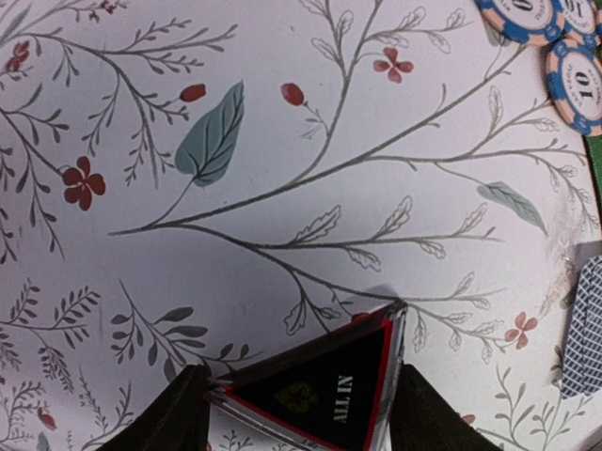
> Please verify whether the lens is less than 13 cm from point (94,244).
Yes
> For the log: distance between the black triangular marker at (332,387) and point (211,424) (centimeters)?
The black triangular marker at (332,387) and point (211,424) are 4.8 cm apart.
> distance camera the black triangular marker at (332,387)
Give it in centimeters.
Seen from the camera, the black triangular marker at (332,387) lies at a depth of 8.8 cm.
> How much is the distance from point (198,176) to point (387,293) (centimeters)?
Between point (198,176) and point (387,293), the distance is 6.7 cm.
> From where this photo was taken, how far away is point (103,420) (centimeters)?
Point (103,420) is at a depth of 9.8 cm.
